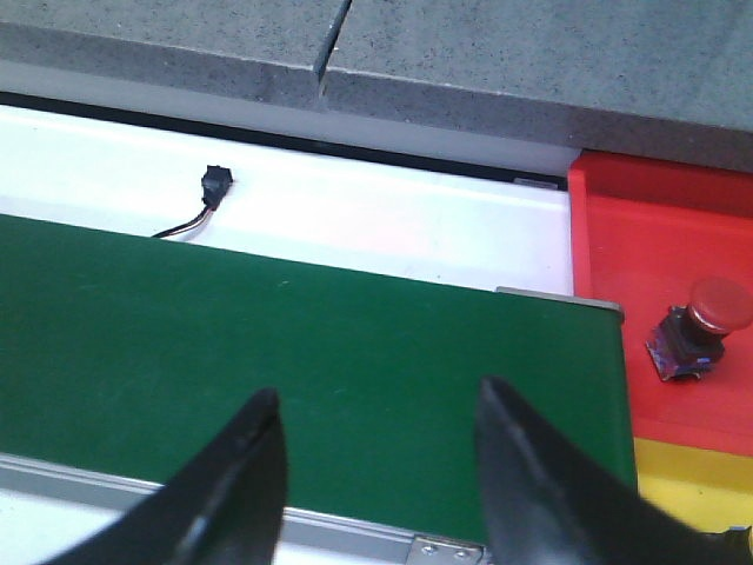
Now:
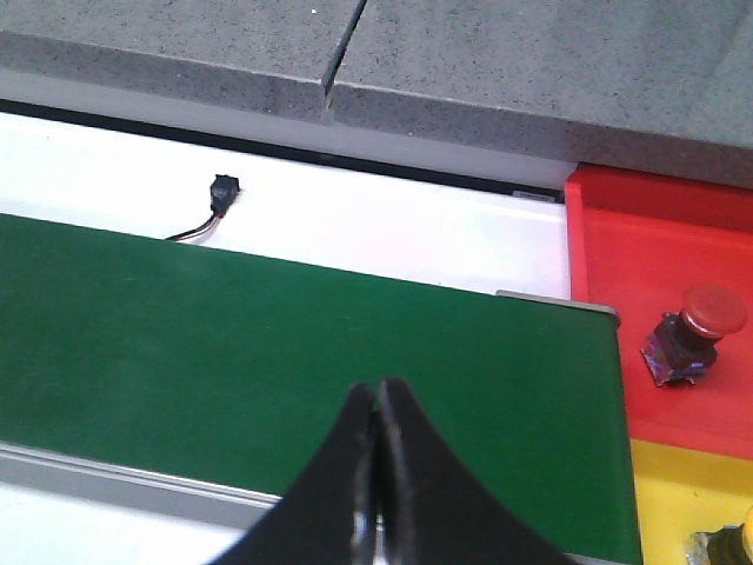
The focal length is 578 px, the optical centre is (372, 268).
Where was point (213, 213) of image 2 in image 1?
[205, 206]
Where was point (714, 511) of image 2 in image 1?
[720, 511]
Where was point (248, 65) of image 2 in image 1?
[238, 51]
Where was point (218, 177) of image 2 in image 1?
[209, 168]
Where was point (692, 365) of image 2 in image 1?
[698, 360]
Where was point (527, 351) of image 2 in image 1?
[529, 351]
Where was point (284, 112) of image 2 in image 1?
[276, 100]
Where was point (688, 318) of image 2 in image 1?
[695, 313]
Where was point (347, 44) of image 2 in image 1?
[340, 26]
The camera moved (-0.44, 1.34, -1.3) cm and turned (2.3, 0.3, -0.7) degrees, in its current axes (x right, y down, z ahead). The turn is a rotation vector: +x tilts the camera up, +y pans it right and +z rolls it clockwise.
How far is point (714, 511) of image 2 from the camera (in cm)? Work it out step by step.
In image 1: (720, 511)
Lens distortion: small
With the camera's turn undone = (720, 511) rotated by (-2.3, -0.3, 0.7) degrees = (719, 542)
Disparity in y = 542 - 511 = 31 px
Pixels from centre = 542 - 268 = 274 px
Depth = (focal length · move down - pixels from centre · move ahead) / disparity = (578 · 1.34 - 274 · (-1.3)) / 31 = (774.52 - (-356.2)) / 31 = 1130.72 / 31 = 36.5 cm
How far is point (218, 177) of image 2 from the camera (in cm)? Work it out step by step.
In image 1: (209, 168)
Lens distortion: small
With the camera's turn undone = (209, 168) rotated by (-2.3, -0.3, 0.7) degrees = (208, 190)
Disparity in y = 190 - 177 = 13 px
Pixels from centre = 190 - 268 = -78 px
Depth = (focal length · move down - pixels from centre · move ahead) / disparity = (578 · 1.34 - (-78) · (-1.3)) / 13 = (774.52 - 101.4) / 13 = 673.12 / 13 = 51.8 cm
